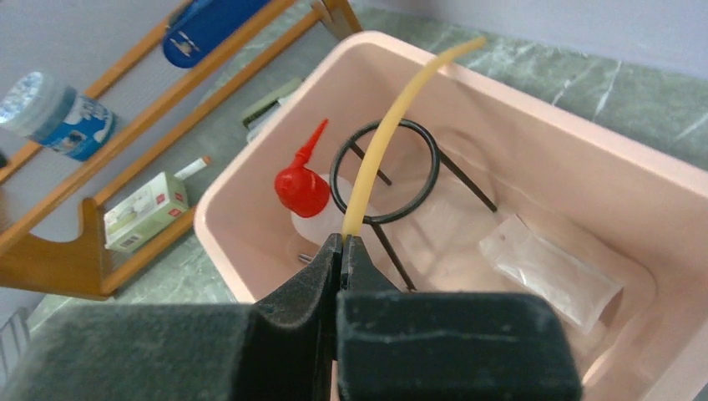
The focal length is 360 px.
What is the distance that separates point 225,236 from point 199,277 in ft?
0.687

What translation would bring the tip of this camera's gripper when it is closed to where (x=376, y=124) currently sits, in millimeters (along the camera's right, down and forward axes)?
(17, -74, 120)

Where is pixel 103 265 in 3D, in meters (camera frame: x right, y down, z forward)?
(-0.371, 0.096, 0.518)

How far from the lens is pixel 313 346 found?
56 mm

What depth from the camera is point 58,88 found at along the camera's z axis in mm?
336

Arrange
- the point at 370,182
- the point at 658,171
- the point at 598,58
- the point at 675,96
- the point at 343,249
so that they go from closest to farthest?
the point at 343,249
the point at 370,182
the point at 658,171
the point at 675,96
the point at 598,58

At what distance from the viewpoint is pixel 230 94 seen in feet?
1.850

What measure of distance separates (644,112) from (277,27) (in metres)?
0.529

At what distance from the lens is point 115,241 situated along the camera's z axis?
0.470 m

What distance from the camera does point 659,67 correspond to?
0.327 m

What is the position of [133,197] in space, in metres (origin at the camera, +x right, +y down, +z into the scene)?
(-0.308, -0.002, 0.487)

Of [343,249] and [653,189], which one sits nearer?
[343,249]

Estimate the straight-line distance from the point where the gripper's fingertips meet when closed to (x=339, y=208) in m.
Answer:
0.109

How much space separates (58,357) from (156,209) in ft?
1.607

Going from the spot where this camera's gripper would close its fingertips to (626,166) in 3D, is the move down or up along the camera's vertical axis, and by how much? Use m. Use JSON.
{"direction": "up", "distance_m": 0.035}

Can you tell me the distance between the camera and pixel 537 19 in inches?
14.56

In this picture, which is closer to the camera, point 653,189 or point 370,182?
point 370,182

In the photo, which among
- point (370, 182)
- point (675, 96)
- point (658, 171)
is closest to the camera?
point (370, 182)

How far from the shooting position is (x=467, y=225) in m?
0.341

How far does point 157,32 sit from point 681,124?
1.764 ft

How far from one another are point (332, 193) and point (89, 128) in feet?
0.902

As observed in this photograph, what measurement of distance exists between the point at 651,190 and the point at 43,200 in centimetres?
51.0

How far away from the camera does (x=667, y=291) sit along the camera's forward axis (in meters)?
0.221

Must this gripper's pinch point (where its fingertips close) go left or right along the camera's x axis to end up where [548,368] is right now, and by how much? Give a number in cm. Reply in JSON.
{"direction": "right", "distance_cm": 2.2}

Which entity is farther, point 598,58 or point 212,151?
point 212,151

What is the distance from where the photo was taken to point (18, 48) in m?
0.455

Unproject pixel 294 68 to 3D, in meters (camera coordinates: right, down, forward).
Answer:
(-0.098, -0.191, 0.533)
